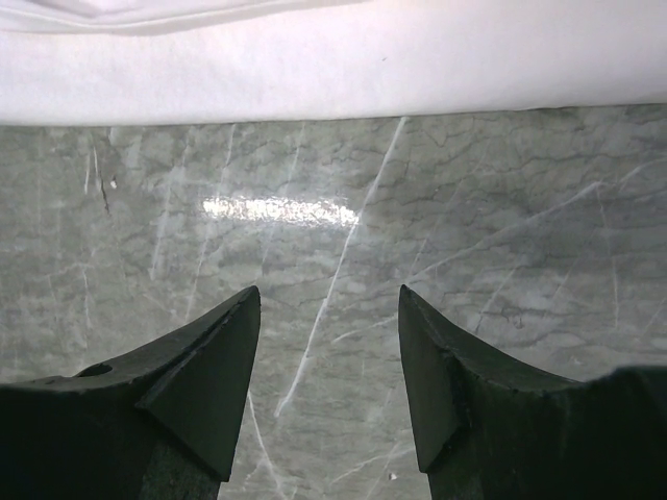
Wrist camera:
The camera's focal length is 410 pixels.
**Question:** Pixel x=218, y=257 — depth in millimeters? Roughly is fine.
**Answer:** 233 mm.

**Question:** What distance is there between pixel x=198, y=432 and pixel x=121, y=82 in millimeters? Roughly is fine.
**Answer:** 183 mm.

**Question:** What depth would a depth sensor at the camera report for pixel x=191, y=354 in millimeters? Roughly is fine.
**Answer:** 87 mm.

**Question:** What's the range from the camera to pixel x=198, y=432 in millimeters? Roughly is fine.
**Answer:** 88 mm.

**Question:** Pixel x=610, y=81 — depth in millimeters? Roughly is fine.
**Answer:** 145 mm.

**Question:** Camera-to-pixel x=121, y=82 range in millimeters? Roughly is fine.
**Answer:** 200 mm.

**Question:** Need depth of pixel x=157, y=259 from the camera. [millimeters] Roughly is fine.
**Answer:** 246 mm.

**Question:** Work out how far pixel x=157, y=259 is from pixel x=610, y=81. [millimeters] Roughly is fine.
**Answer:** 240 mm.

